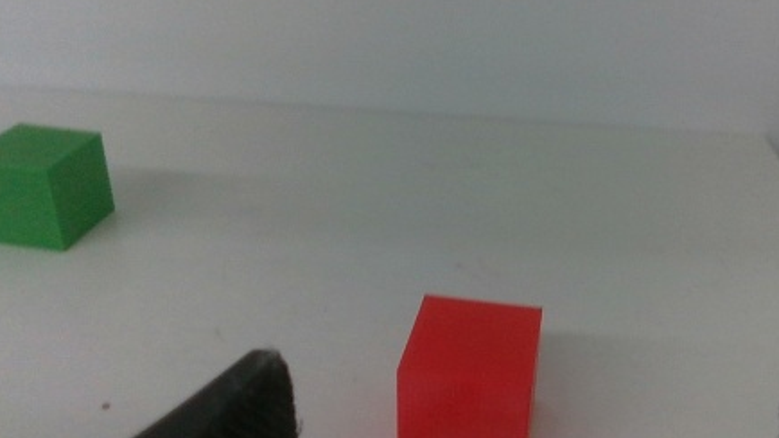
### If a sheet slid horizontally across the camera's lens and covered the green cube at (36, 187) before the red cube at (471, 386), which side did it come in from, right or left?
left

### Which of the red cube at (471, 386) or the green cube at (36, 187) sits with a smaller gap to the image's lower border?
the red cube

### Which way should the gripper drift, right or left, to bump into the green cube at (36, 187)?
left

